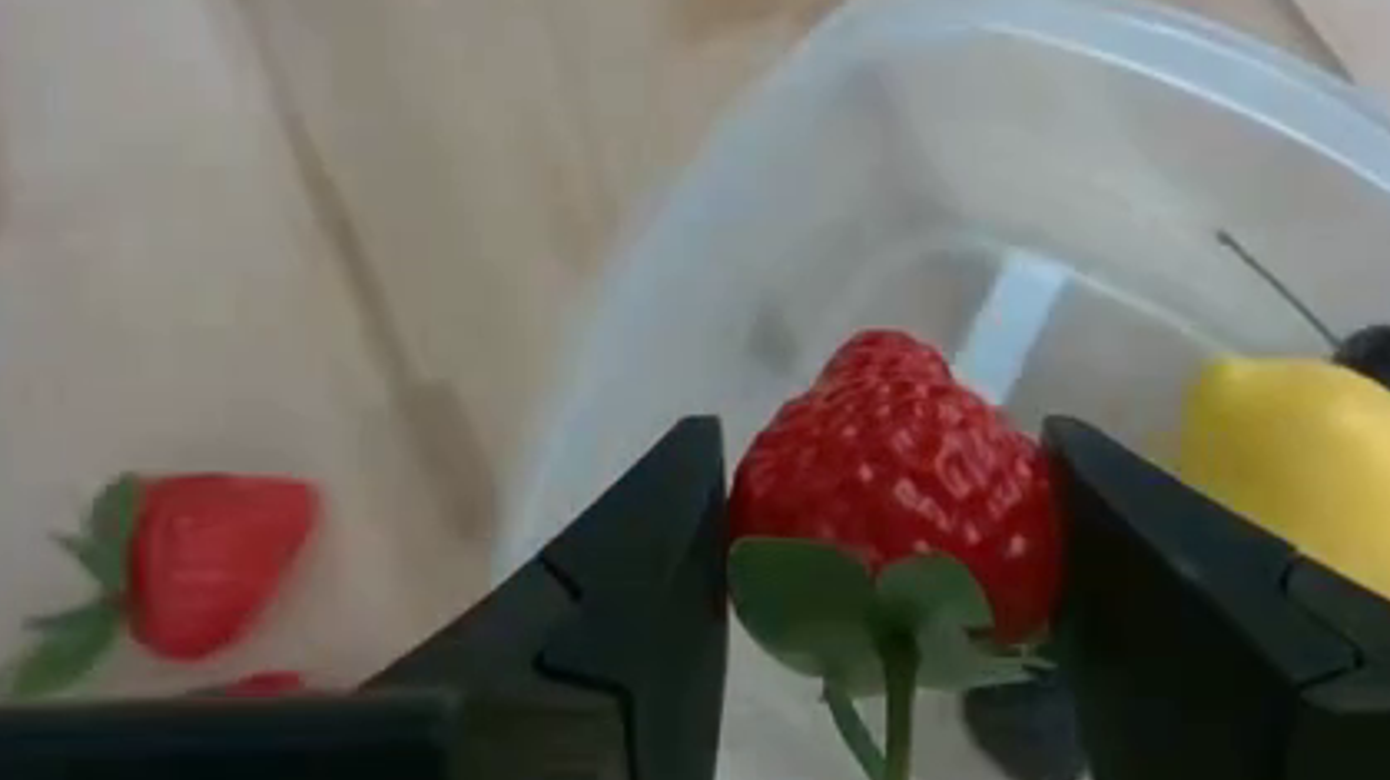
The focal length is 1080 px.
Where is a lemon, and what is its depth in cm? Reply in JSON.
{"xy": [1315, 453], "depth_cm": 17.0}
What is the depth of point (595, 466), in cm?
20.8
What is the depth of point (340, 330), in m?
0.214
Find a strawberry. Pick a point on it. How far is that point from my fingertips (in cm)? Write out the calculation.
Where the fingertips would meet: at (911, 468), depth ≈ 10.9 cm
Strawberry: at (894, 519), depth ≈ 8.8 cm
Forward = object depth − fingertip depth = 8.8 − 10.9 = -2.1 cm
Right of the fingertips ≈ -0.3 cm
Down from the fingertips ≈ 0.1 cm
Distance = √(forward² + right² + down²) = √((-2.1)² + (-0.3)² + 0.1²) = 2.1 cm
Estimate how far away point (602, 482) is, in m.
0.207
